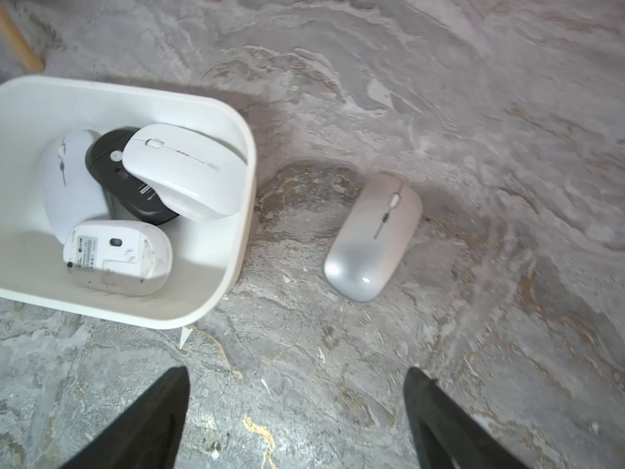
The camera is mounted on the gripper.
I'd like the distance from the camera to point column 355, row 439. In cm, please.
Somewhere near 22.6cm.
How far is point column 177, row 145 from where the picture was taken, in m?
Its depth is about 0.218m.
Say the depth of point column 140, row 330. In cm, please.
It's 23.6cm away.
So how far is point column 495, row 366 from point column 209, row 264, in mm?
It comes to 269mm.
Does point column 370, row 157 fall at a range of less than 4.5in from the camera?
no
